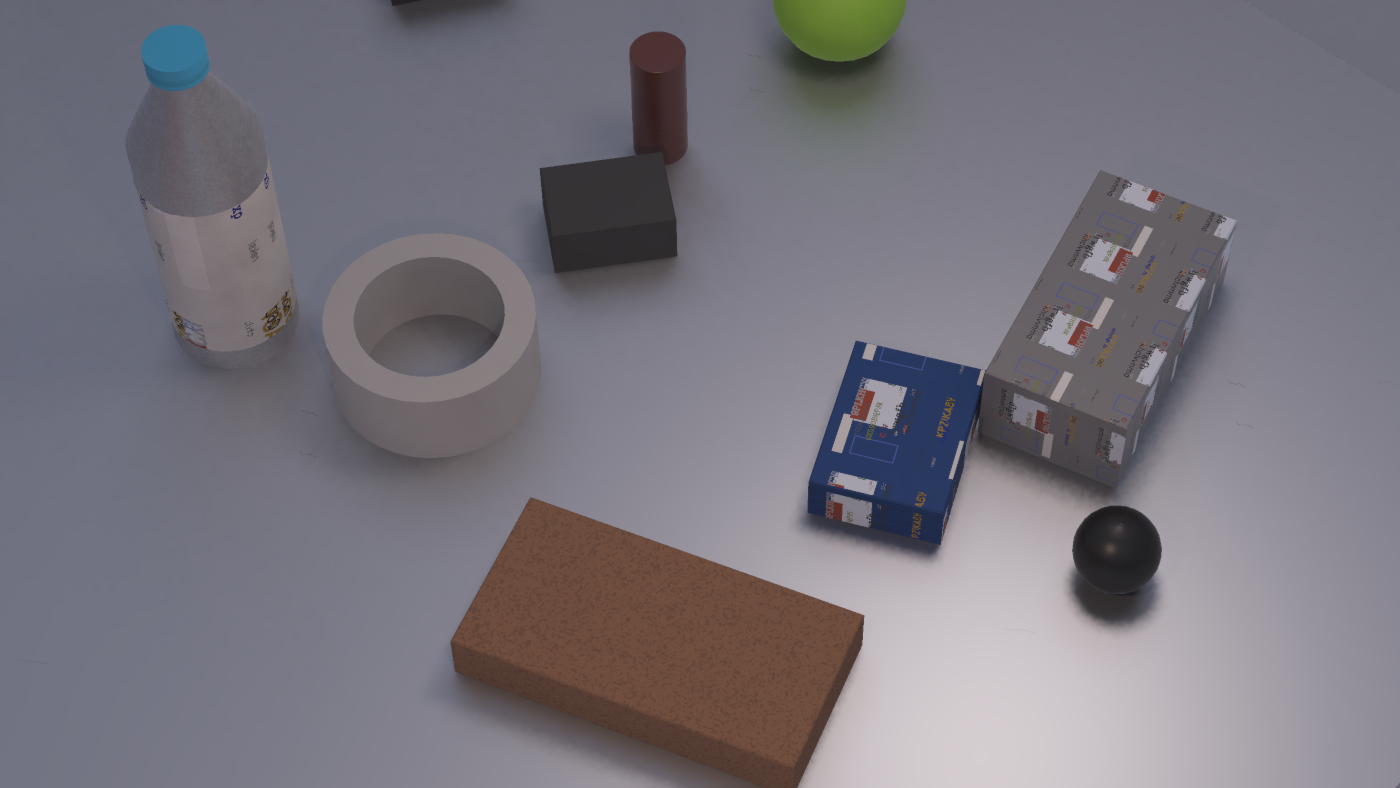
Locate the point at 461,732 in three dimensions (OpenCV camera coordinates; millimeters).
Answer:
(-113, 160, 1342)

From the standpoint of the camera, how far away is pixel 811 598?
4.426ft

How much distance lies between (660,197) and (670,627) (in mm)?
262

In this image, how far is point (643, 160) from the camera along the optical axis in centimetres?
150.7

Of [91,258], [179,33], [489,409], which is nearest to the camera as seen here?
[179,33]

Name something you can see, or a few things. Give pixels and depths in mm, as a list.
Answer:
- bottle (210,207): 1366 mm

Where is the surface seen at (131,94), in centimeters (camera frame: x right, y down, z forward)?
(-31.6, -16.7, 158.2)

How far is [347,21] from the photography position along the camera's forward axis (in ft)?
5.29

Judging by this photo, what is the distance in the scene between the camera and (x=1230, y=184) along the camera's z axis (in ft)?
5.04

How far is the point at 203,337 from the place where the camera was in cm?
145.0

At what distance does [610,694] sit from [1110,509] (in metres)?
0.26

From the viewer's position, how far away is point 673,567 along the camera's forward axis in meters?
1.36

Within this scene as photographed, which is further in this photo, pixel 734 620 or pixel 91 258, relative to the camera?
pixel 91 258

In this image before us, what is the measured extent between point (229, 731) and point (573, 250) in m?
0.32

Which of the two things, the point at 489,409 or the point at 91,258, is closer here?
the point at 489,409

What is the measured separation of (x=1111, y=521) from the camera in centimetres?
135.7

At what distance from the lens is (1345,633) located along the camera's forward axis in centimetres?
136.9

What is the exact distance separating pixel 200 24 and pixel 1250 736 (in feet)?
2.34
